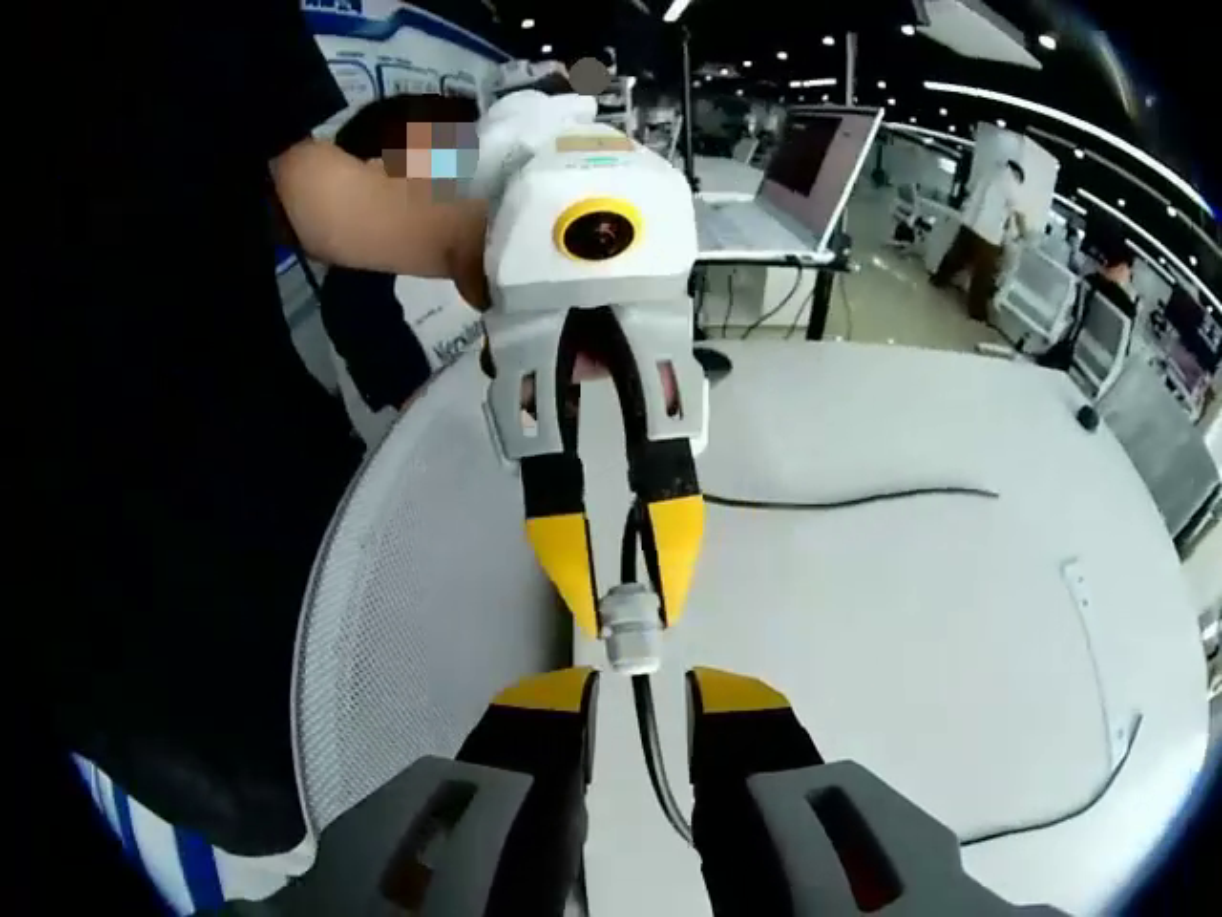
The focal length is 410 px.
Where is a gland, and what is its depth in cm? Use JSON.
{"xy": [629, 629], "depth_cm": 13.2}
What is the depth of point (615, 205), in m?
0.10
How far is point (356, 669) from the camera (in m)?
0.17
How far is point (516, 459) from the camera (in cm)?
14.4
